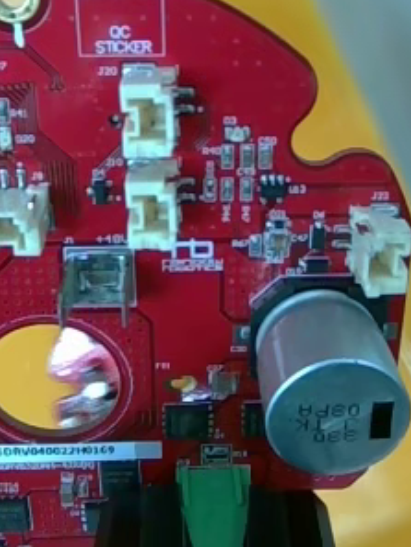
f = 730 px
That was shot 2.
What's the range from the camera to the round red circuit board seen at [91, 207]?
Close to 93 millimeters.
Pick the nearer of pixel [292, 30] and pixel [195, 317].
I'd say pixel [195, 317].
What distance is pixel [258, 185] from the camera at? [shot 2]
Pixel [258, 185] sits about 92 millimeters away.
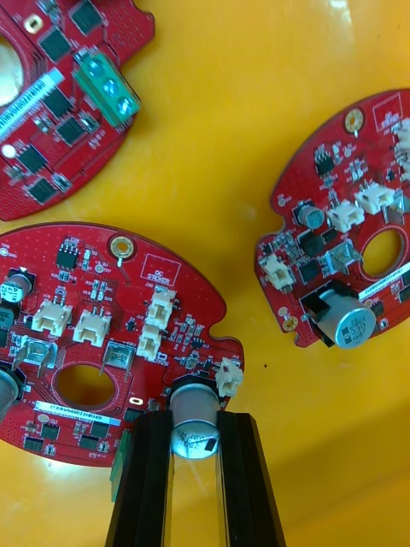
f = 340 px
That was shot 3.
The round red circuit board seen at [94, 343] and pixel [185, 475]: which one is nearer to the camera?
That would be the round red circuit board seen at [94, 343].
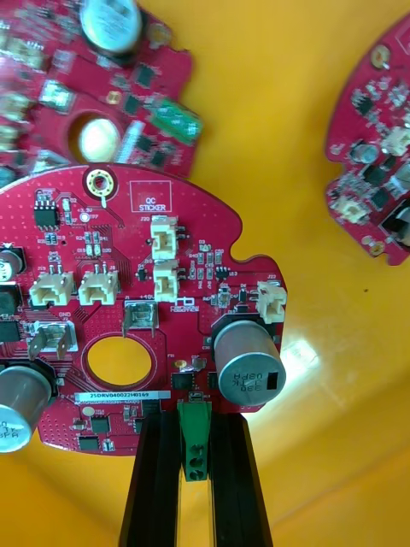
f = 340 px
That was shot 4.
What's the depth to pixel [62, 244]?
Its depth is about 89 millimeters.
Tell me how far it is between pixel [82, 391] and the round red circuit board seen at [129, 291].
It's about 38 millimeters.
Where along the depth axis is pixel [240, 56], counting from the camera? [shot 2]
I'd estimate 84 millimeters.
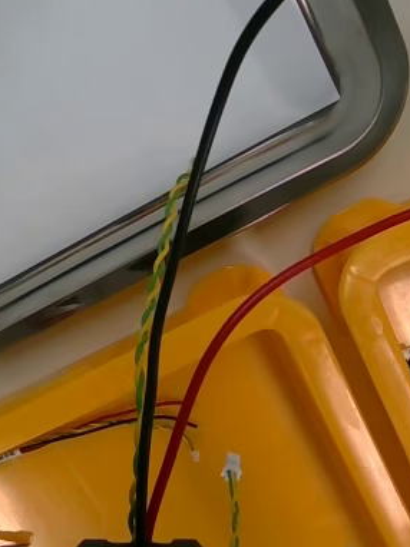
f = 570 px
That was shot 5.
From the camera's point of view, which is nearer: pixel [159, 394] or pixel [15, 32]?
Pixel [15, 32] is closer.
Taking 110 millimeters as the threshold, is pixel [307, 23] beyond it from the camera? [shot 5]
Yes.
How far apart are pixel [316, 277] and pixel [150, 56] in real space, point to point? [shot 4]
~109 millimeters
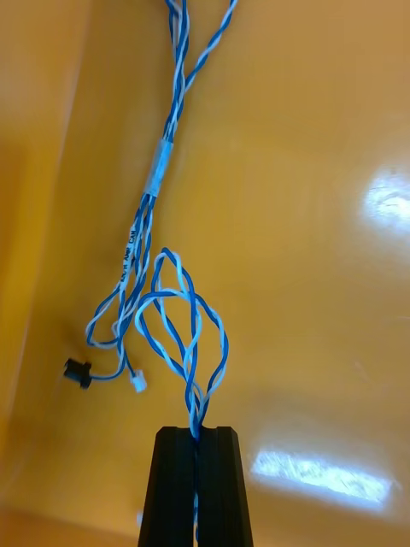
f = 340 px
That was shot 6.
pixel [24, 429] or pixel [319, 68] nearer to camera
Pixel [319, 68], it seems.
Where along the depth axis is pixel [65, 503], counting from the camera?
The depth is 163 millimeters.
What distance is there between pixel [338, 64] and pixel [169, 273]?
Roughly 96 millimeters in a straight line.
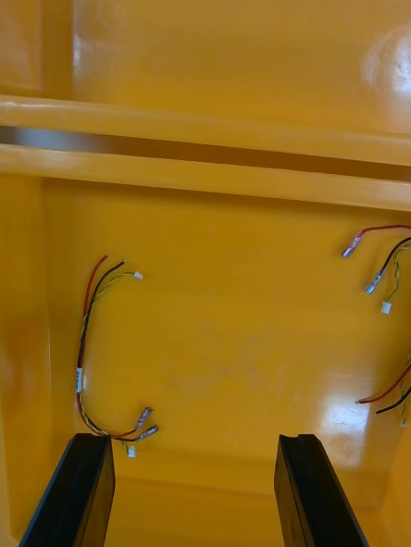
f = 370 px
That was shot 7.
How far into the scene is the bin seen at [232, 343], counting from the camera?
It's about 290 millimeters away.
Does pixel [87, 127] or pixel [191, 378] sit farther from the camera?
It would be pixel [191, 378].
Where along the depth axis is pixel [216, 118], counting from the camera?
About 184 millimeters.
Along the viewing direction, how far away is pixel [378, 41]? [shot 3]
Depth: 108 millimeters.
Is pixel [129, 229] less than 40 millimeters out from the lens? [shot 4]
No.
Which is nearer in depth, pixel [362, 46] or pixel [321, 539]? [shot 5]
The nearer one is pixel [362, 46].
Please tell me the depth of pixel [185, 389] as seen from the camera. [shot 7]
304 millimeters, roughly.
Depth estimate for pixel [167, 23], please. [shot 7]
Close to 225 millimeters.
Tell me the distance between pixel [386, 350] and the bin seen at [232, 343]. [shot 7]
I get 120 millimeters.
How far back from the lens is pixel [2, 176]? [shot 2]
Approximately 91 millimeters.
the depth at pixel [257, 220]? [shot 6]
The depth is 129 millimeters.
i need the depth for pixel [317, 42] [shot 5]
I'd estimate 255 millimeters.
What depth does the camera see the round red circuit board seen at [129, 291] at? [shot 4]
It's roughly 95 millimeters from the lens.
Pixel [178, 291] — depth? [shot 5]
Roughly 290 millimeters from the viewpoint.
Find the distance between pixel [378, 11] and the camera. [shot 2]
Depth: 190 millimeters.
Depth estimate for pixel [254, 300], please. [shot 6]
Its depth is about 137 millimeters.
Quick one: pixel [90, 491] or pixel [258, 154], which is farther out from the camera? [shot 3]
Pixel [90, 491] is further.
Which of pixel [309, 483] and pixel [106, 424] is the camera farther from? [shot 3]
It would be pixel [309, 483].
